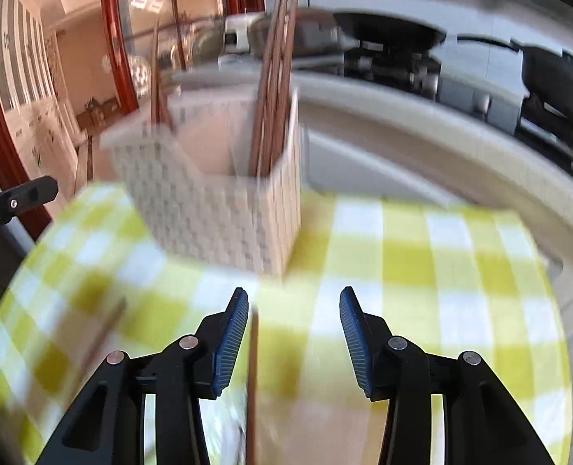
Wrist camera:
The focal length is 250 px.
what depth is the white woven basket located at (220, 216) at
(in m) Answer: 0.183 m
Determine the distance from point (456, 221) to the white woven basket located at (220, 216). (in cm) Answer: 27.2 cm
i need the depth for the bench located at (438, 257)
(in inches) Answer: 9.1 in
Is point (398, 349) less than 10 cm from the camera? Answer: yes
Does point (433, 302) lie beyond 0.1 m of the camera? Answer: yes
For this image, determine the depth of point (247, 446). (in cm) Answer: 13.0 cm
